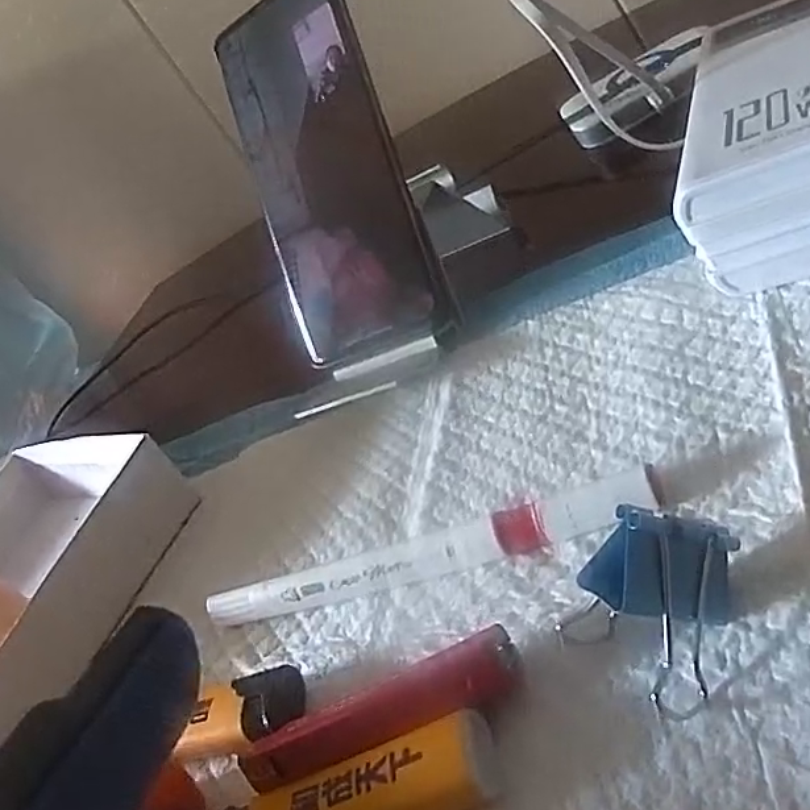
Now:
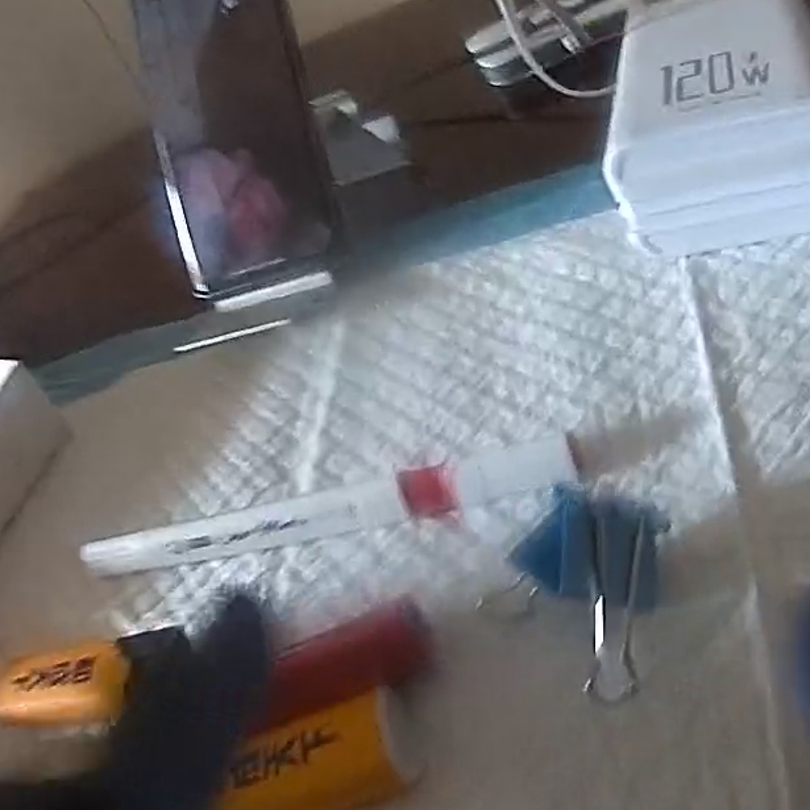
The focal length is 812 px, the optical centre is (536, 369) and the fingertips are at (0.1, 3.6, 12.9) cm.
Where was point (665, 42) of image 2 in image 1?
[728, 87]
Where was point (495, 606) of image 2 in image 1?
[575, 629]
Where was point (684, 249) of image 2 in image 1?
[760, 285]
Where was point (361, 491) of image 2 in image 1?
[461, 534]
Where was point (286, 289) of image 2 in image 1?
[396, 355]
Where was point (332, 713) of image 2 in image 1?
[419, 735]
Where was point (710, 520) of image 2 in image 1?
[780, 538]
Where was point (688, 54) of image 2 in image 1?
[748, 96]
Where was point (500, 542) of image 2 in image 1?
[578, 570]
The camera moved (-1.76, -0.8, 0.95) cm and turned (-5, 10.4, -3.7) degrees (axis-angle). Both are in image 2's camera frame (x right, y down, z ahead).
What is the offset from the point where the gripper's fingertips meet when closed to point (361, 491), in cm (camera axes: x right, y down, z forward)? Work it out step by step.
Same point in image 1: (461, 534)
Lens distortion: small
With the camera's turn undone = (461, 534) rotated by (5, -10.4, 3.7) degrees = (302, 456)
Disparity in x = 302 − 361 = -59 px
Pixels from centre = 302 − 536 = -234 px
Depth = (focal length × move right − pixels from centre × move ahead) ÷ disparity = (812 × (-1.76) − (-234) × 0.95) ÷ (-59) = (-1429.12 − (-222.3)) ÷ (-59) = -1206.82 ÷ (-59) = 20.5 cm
Right of the camera = (x − centre x) × depth ÷ focal length = (361 − 536) × 20.5 ÷ 812 = -4.4 cm
Down from the camera = (y − centre y) × depth ÷ focal length = (491 − 369) × 20.5 ÷ 812 = 3.1 cm
From the fingertips = (right, down, depth) − fingertips = (-4.4, 3.1, 20.5) − (0.1, 3.6, 12.9) = (-4.5, -0.5, 7.6) cm
Between the fingers? no
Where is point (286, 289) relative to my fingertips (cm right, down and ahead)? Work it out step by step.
Same point in image 1: (396, 355)
Lens distortion: too large to triangulate
Depth ≈ 28.9 cm
Right of the camera ≈ -9.2 cm
Down from the camera ≈ -3.0 cm
From the fingertips = (right, down, depth) − fingertips = (-9.2, -3.0, 28.9) − (0.1, 3.6, 12.9) = (-9.3, -6.6, 16.0) cm
Between the fingers? no
